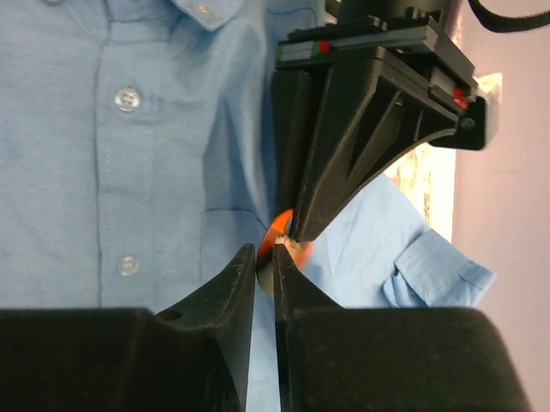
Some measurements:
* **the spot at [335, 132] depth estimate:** 14.2 cm
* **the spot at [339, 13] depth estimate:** 17.3 cm
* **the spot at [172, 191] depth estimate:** 19.5 cm
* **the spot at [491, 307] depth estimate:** 44.3 cm
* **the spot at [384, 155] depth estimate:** 17.6 cm
